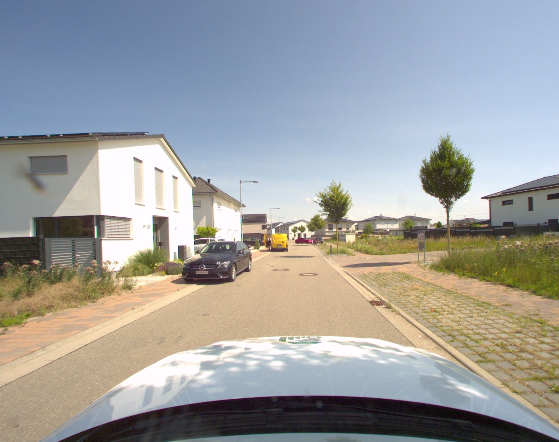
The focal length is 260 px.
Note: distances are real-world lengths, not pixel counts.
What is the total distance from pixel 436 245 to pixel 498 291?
624 inches

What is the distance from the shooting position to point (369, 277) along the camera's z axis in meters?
9.17

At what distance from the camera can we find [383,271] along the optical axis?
10.3 metres

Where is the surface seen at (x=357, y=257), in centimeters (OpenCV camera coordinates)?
(535, 251, 1743)

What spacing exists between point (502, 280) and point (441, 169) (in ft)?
22.7

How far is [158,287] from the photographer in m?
8.50

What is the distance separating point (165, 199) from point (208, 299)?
11.3 meters

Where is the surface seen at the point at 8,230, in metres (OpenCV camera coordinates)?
(-11.04, 0.43, 11.49)

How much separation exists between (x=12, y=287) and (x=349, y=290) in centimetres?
882

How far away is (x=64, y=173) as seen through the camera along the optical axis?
11366 millimetres

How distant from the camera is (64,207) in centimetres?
1137

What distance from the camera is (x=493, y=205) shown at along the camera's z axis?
3633cm

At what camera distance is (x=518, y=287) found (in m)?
5.90

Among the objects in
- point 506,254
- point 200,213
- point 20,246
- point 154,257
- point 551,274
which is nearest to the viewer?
point 551,274

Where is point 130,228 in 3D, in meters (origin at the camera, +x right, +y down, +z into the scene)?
(-7.12, 0.41, 13.09)

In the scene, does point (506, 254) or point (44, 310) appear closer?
point (44, 310)

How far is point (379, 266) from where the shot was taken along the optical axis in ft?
39.2

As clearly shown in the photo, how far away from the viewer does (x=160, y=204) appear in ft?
52.0

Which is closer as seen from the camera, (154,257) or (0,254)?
(0,254)

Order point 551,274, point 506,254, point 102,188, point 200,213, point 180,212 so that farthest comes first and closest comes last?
point 200,213, point 180,212, point 102,188, point 506,254, point 551,274

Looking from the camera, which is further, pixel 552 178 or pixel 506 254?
pixel 552 178

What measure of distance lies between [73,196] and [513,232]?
41.7 metres

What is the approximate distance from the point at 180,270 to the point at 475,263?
37.2 ft
